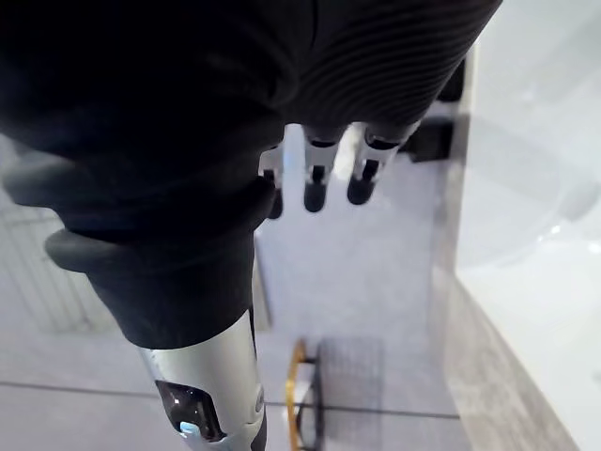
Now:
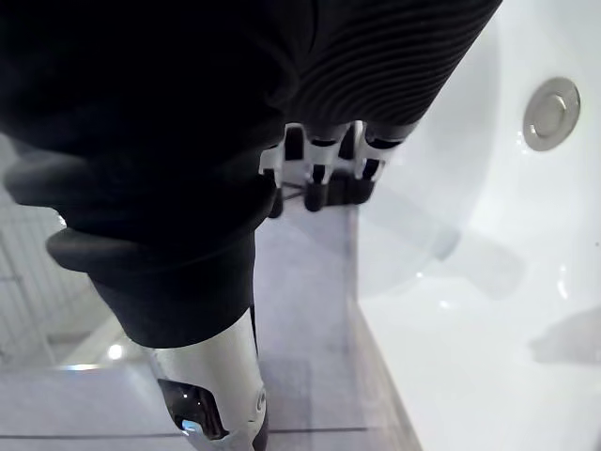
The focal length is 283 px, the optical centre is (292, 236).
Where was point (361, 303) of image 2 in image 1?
[460, 274]
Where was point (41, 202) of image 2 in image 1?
on the gripper
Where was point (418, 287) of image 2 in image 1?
[541, 254]
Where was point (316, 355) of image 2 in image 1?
[392, 334]
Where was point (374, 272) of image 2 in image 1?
[479, 238]
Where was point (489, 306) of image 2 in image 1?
out of view
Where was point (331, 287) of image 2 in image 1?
[414, 259]
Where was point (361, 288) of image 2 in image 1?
[460, 257]
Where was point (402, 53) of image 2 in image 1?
on the gripper
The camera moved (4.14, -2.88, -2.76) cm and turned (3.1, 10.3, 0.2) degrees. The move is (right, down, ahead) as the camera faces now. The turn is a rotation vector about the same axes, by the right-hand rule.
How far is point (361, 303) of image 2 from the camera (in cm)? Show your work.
Same point in image 1: (460, 274)
Lens distortion: small
With the camera's turn undone = (460, 274) rotated by (-3.1, -10.3, -0.2) degrees = (398, 285)
Disparity in x = 398 - 361 = 37 px
Pixels from centre = 398 - 292 = 106 px
Depth = (focal length × move right - pixels from centre × move ahead) / disparity = (283 × 4.14 - 106 × (-2.76)) / 37 = (1171.62 - (-292.56)) / 37 = 1464.18 / 37 = 39.6 cm
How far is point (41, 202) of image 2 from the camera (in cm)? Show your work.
Same point in image 1: it moves with the camera, so can't triangulate
Estimated depth ≈ 5.2 cm
